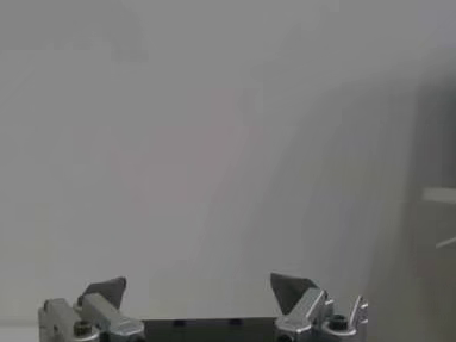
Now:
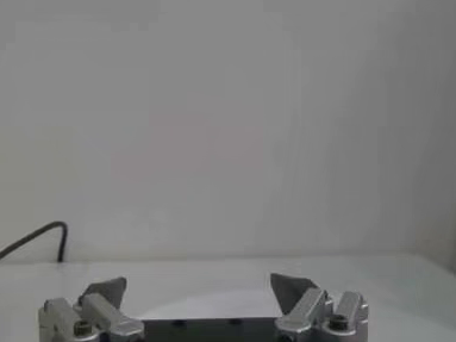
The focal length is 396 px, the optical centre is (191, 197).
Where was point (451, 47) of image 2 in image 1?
[359, 139]
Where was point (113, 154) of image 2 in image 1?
[29, 211]
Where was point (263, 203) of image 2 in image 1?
[182, 271]
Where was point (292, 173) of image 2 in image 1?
[212, 243]
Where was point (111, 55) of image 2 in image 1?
[37, 111]
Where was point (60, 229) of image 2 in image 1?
out of view
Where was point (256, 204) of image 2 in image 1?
[174, 272]
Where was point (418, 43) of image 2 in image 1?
[331, 133]
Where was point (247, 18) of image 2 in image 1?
[177, 92]
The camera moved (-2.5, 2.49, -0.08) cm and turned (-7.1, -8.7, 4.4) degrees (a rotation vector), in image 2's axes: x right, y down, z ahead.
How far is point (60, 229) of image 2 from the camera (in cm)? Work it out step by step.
Match in image 1: out of view, so can't triangulate
Estimated depth ≈ 56.1 cm
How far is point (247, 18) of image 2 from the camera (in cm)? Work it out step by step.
Match in image 1: (177, 92)
Lens distortion: small
Without the rotation = (177, 92) rotated by (7.1, 8.7, -4.4) degrees = (228, 36)
Disparity in x = 228 - 247 = -19 px
Pixels from centre = 228 - 191 = 37 px
Depth = (focal length × move right - pixels from centre × move ahead) / disparity = (396 × (-2.5) - 37 × (-0.08)) / (-19) = (-990 - (-2.96)) / (-19) = -987.04 / (-19) = 51.9 cm
